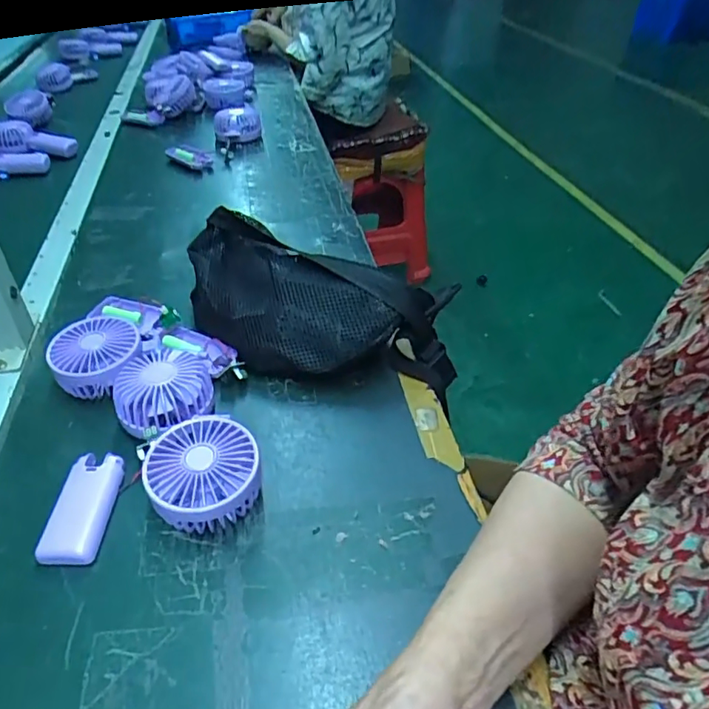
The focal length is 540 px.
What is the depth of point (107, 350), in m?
0.529
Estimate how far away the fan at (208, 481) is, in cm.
41.6
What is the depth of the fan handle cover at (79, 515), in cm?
41.9
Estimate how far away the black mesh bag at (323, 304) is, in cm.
53.9
